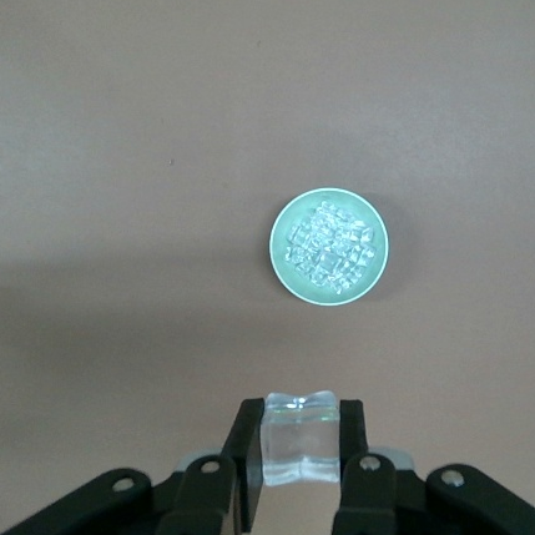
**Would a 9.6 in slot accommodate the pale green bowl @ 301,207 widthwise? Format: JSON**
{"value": true}

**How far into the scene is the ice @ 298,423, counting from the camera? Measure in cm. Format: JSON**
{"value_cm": 14.5}

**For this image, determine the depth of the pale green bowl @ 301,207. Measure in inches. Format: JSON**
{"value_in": 22.4}

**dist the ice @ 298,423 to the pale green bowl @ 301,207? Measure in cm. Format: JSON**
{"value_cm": 43.6}

